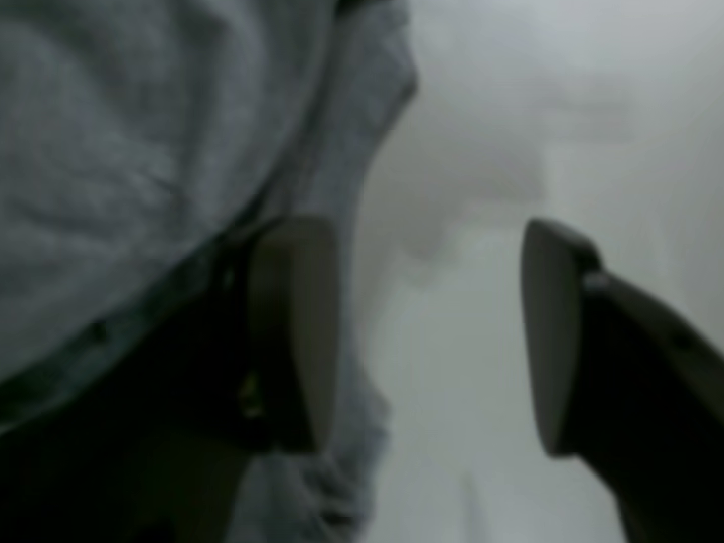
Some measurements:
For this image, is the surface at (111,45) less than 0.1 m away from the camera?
no
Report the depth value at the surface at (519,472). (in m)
0.200 m
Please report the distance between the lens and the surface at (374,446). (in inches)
8.1 in
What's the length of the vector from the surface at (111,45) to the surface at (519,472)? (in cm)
23.3 cm
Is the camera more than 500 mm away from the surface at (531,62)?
no
